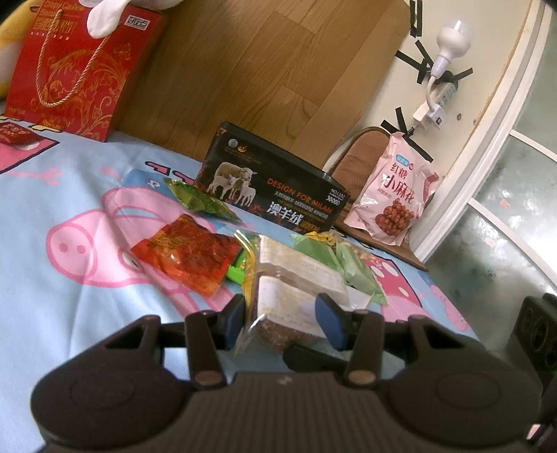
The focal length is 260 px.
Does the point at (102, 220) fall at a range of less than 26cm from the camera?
Yes
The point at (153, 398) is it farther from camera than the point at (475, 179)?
No
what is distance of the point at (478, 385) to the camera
4.6cm
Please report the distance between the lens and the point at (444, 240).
67.6cm
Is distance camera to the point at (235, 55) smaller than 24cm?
No
